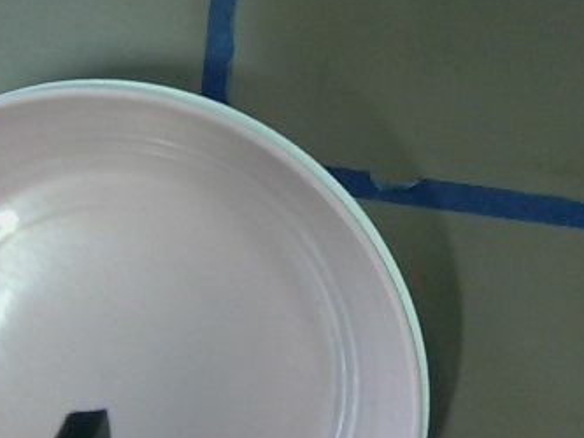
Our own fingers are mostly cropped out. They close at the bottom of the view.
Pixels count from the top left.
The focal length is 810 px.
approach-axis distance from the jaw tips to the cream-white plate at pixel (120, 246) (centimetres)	13
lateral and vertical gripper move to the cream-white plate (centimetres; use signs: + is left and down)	[7, 0]
